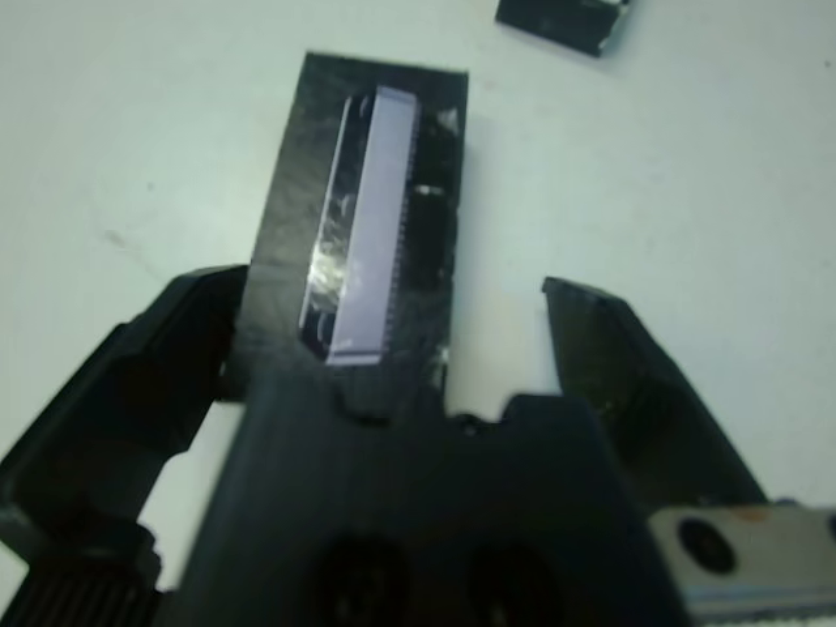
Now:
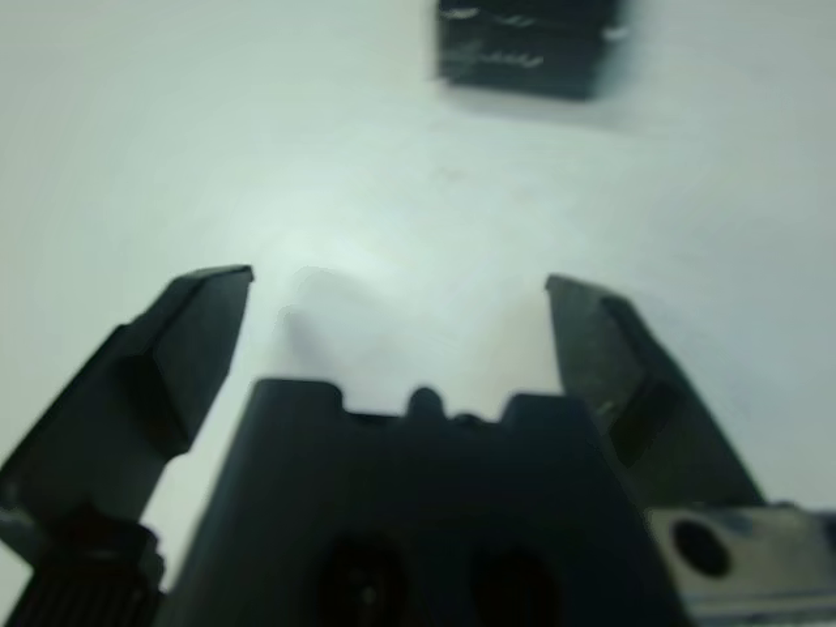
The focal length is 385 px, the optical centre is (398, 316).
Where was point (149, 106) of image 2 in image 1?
out of view
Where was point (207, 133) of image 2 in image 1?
[340, 26]
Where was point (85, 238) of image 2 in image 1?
[213, 59]
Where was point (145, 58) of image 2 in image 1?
out of view
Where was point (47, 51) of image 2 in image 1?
out of view
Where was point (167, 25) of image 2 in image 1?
out of view
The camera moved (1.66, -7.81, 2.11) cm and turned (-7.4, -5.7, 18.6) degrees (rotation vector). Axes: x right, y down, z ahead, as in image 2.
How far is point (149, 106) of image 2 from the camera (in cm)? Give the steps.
In image 1: out of view, so can't triangulate
Depth: about 15.4 cm
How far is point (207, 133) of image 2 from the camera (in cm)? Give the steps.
In image 1: (340, 26)
Lens distortion: small
With the camera's turn undone = (340, 26) rotated by (7.4, 5.7, -18.6) degrees = (269, -20)
Parallax in y = -20 - 133 = -153 px
Pixels from centre = -20 - 316 = -336 px
Depth = (focal length * move down - pixels from centre * move ahead) / parallax = (385 * (-7.81) - (-336) * 2.11) / (-153) = (-3006.85 - (-708.96)) / (-153) = -2297.89 / (-153) = 15.0 cm
